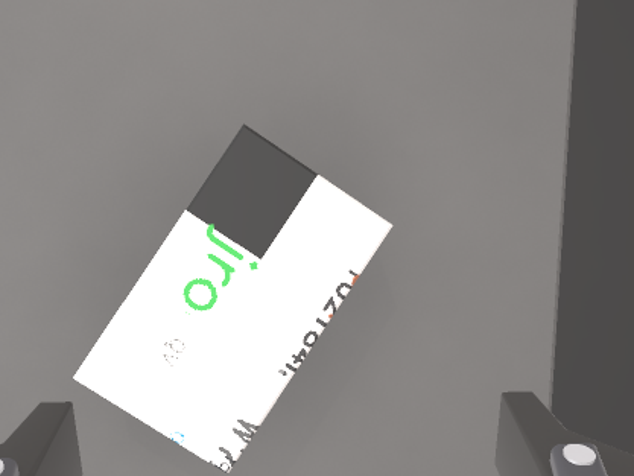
I want to know how far pixel <25, 292> is from the camera. Give it in cm. A rough figure will do. Answer in a sentence. -> I'd say 22 cm.
Can you tell how far pixel <324, 25> is from the camera? Give it in cm. A rough figure will do. Tell me briefly. -> 22 cm or so.
What depth would a depth sensor at the camera report for the box located at <233, 300>? Give it in cm. A rough figure will do. Tell me briefly. -> Depth: 18 cm.
For this photo, is pixel <257, 280> or pixel <444, 449> closer to the camera? Answer in a sentence. -> I'd say pixel <257, 280>.
